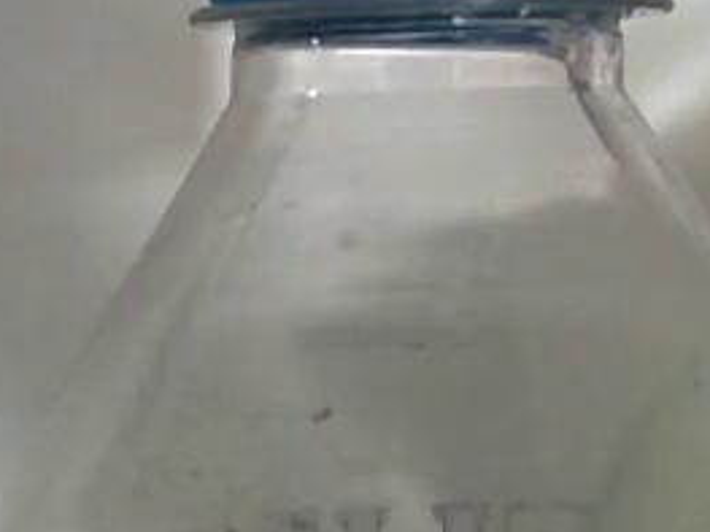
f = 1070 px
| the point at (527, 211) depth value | 7.3cm |
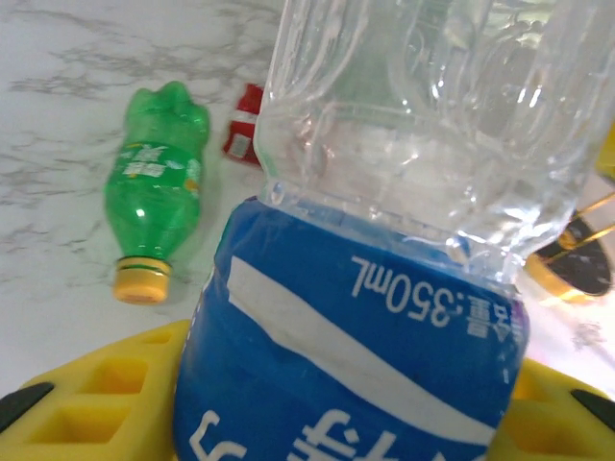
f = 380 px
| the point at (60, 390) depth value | 6.3cm |
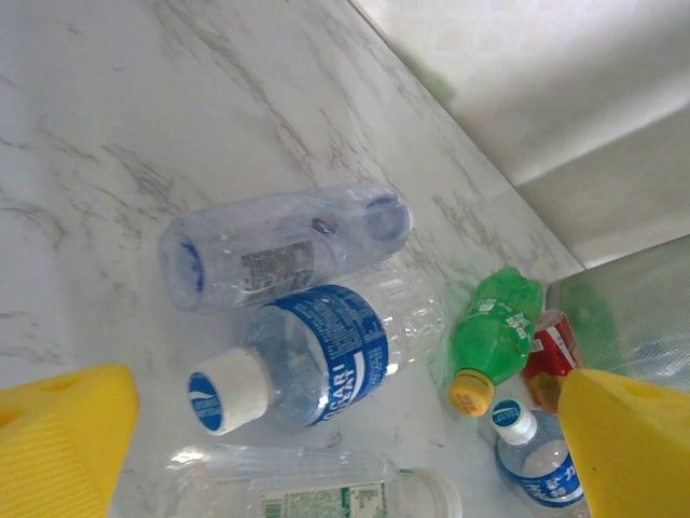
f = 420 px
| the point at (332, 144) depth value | 34.6cm |
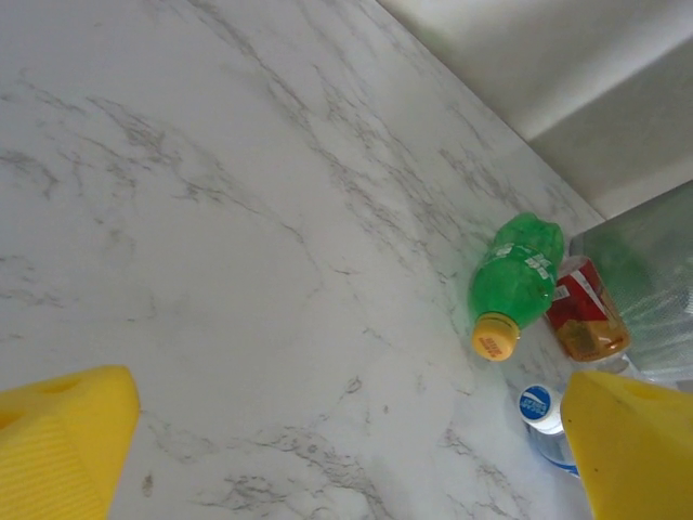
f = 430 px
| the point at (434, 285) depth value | 33.3cm |
